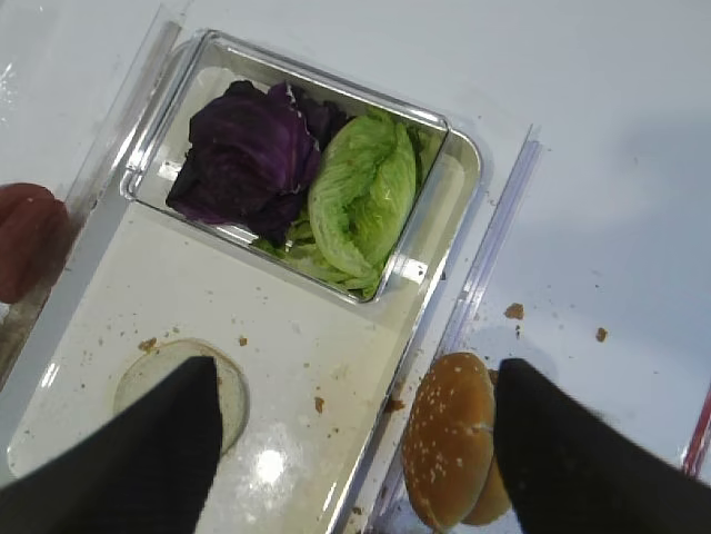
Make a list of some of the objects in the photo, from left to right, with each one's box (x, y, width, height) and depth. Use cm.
reddish brown food item: [0, 184, 70, 120]; 39.1 cm
clear plastic container: [0, 1, 181, 387]; 44.0 cm
round beige disc: [114, 339, 135, 115]; 39.0 cm
purple cabbage: [166, 81, 181, 164]; 36.6 cm
brown crumb: [384, 396, 20, 18]; 37.5 cm
sesame burger bun: [402, 353, 92, 179]; 27.5 cm
brown crumb: [504, 303, 20, 17]; 37.6 cm

